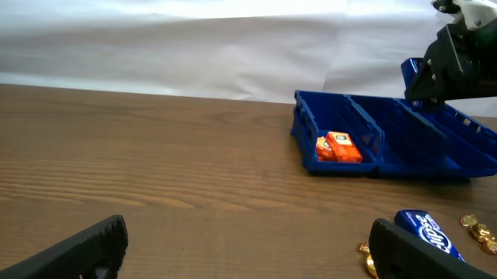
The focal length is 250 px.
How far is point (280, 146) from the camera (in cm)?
45.5
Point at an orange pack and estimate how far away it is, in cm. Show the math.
Pixel: (347, 154)
Opposite edges: (333, 132), (351, 161)
Apparent size = √((351 − 333)² + (161 − 132)²) = 34 px
Real size ≈ 5.4 cm
Depth = focal length × real size / apparent size = 250 × 5.4 / 34 = 39.7 cm
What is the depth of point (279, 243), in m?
0.286
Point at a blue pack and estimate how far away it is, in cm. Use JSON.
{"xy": [413, 220], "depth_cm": 29.1}
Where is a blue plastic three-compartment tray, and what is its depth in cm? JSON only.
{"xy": [437, 143], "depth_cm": 37.5}
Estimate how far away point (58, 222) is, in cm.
28.5
